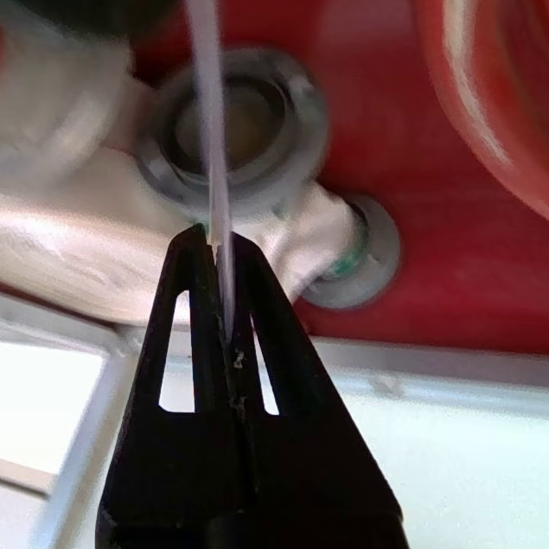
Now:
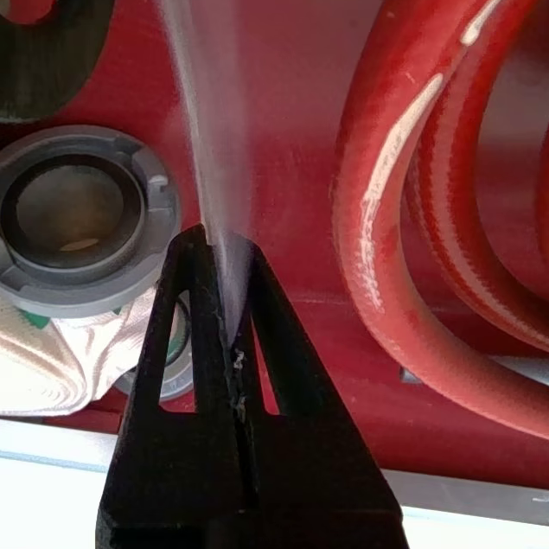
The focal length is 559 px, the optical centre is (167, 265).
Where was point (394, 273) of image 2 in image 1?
[520, 127]
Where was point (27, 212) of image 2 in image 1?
[186, 135]
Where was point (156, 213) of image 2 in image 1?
[303, 115]
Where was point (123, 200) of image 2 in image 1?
[270, 110]
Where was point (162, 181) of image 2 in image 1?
[306, 85]
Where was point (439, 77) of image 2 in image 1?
out of view
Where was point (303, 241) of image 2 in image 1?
hidden
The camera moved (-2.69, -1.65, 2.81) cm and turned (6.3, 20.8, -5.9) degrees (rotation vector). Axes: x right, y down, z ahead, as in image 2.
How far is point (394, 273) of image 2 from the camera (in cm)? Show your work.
Match in image 1: (520, 127)
Lens distortion: small
Corrected for the turn = (520, 127) rotated by (-6.3, -20.8, 5.9) degrees = (284, 227)
Disparity in x = 284 - 394 = -110 px
Pixels from centre = 284 - 167 = 117 px
Depth = (focal length · move right - pixels from centre · move ahead) / disparity = (559 · (-2.69) - 117 · 2.81) / (-110) = (-1503.71 - 328.77) / (-110) = -1832.48 / (-110) = 16.7 cm
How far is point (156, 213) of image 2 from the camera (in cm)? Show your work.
Match in image 1: (303, 115)
Lens distortion: small
Corrected for the turn = (303, 115) rotated by (-6.3, -20.8, 5.9) degrees = (107, 186)
Disparity in x = 107 - 156 = -49 px
Pixels from centre = 107 - 167 = -60 px
Depth = (focal length · move right - pixels from centre · move ahead) / disparity = (559 · (-2.69) - (-60) · 2.81) / (-49) = (-1503.71 - (-168.6)) / (-49) = -1335.11 / (-49) = 27.2 cm
